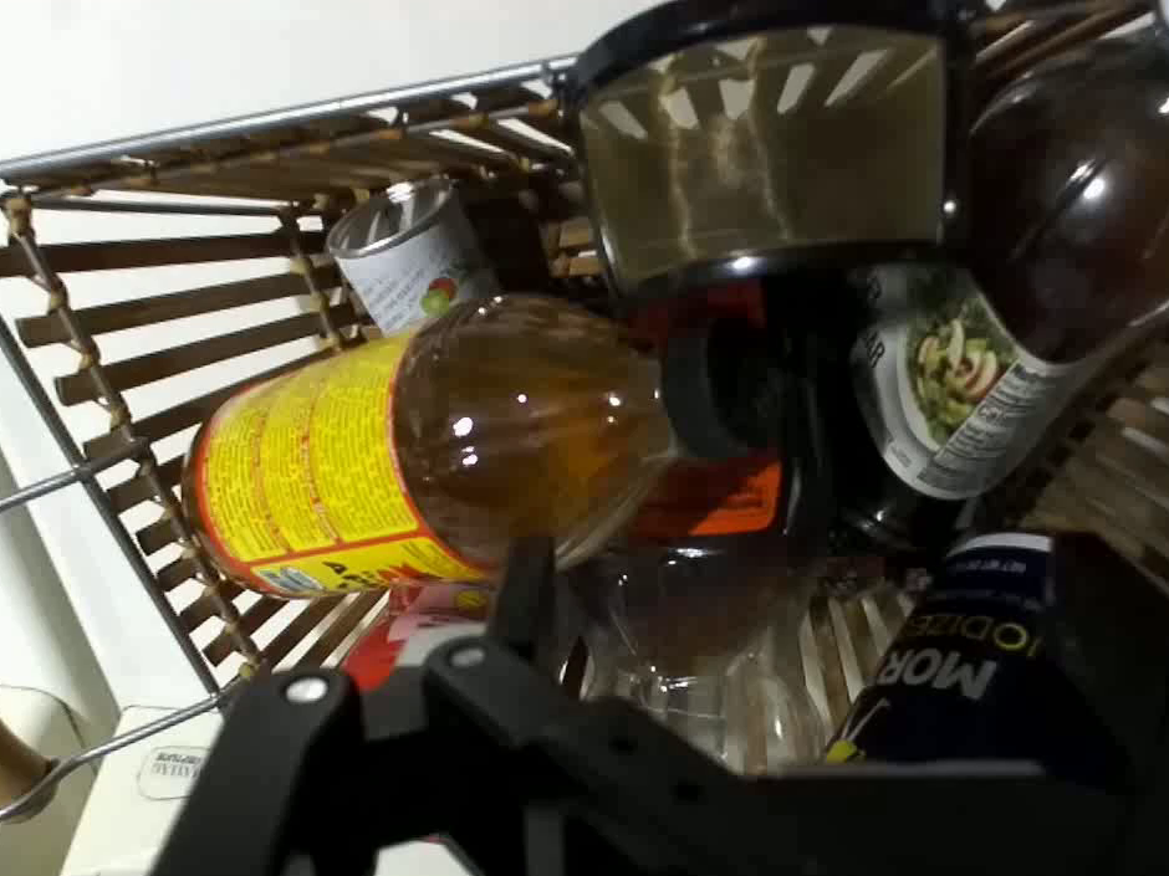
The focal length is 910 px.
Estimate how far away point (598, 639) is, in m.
0.281
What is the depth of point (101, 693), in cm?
46.8
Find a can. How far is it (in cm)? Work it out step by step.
Location: (404, 244)
Edges: (349, 282), (471, 228)
Size in pixels = √((471 − 349)² + (282 − 228)²) = 133 px
Physical size ≈ 3.9 cm
Distance from the camera = focal length × physical size / size in pixels = 910 × 3.9 / 133 = 26.7 cm
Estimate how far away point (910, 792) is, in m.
0.093
